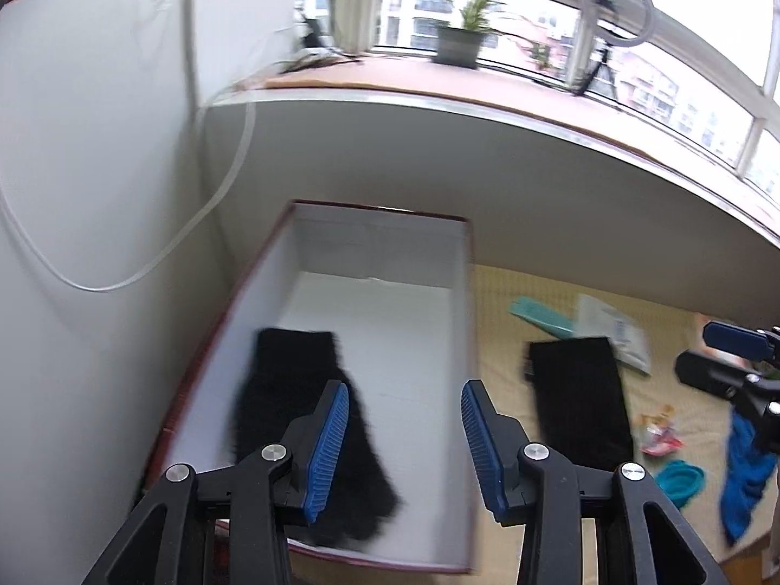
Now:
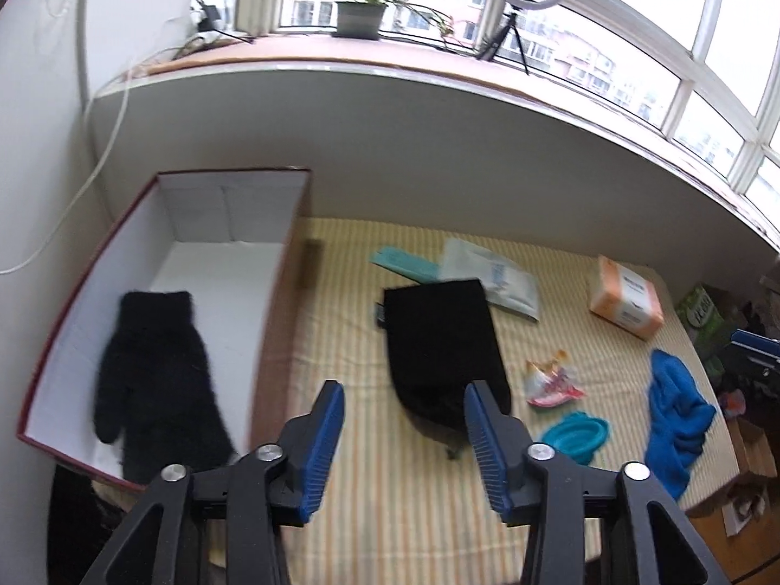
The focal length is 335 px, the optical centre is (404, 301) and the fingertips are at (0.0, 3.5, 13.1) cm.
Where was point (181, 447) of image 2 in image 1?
[349, 501]
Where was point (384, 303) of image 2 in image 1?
[530, 357]
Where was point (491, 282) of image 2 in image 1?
[616, 339]
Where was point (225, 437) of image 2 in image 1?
[390, 488]
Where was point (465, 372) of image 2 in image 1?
[598, 426]
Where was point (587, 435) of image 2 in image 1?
[686, 481]
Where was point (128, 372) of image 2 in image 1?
[273, 417]
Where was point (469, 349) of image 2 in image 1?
[601, 404]
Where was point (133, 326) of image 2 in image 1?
[275, 366]
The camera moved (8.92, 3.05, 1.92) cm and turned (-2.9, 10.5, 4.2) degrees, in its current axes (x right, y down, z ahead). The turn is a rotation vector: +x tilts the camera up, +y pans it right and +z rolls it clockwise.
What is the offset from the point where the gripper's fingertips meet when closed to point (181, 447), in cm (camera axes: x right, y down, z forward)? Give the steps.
In image 1: (349, 501)
Lens distortion: too large to triangulate
Estimated depth ~ 18.6 cm
Right of the camera ~ -16.3 cm
Down from the camera ~ 10.6 cm
From the fingertips = (right, down, depth) - fingertips = (-16.3, 10.6, 18.6) - (0.0, 3.5, 13.1) = (-16.3, 7.1, 5.5) cm
If I closed now, would that point be between the fingertips? no
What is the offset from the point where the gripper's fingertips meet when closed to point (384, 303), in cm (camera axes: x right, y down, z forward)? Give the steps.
In image 1: (530, 357)
Lens distortion: too large to triangulate
Estimated depth ~ 31.5 cm
Right of the camera = (x - centre x) * depth / focal length = (384 - 404) * 31.5 / 335 = -1.9 cm
Down from the camera = (y - centre y) * depth / focal length = (303 - 301) * 31.5 / 335 = 0.2 cm
From the fingertips = (right, down, depth) - fingertips = (-1.9, 0.2, 31.5) - (0.0, 3.5, 13.1) = (-1.9, -3.3, 18.4) cm
If I closed now, would that point be between the fingertips? no
